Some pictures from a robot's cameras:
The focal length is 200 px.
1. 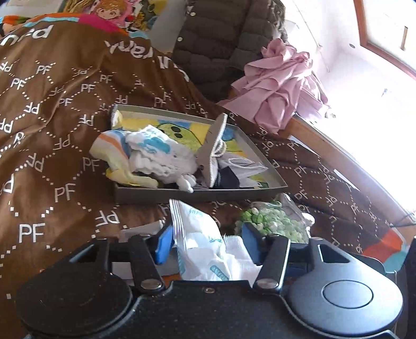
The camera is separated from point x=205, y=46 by 722 millimeters.
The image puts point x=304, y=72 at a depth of 631 millimeters.
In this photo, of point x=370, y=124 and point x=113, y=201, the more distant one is point x=370, y=124.
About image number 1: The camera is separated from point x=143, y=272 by 64 millimeters.
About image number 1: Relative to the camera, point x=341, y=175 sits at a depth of 516 millimeters.
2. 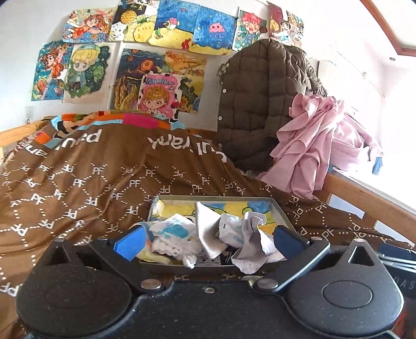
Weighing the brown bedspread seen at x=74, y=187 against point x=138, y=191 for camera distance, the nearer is the brown bedspread seen at x=74, y=187.
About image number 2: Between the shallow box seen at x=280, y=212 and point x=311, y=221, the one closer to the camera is point x=311, y=221.
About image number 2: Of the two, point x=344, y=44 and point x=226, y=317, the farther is point x=344, y=44.
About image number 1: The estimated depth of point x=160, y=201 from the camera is 269 millimeters.
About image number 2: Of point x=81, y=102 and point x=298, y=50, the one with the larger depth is point x=81, y=102.
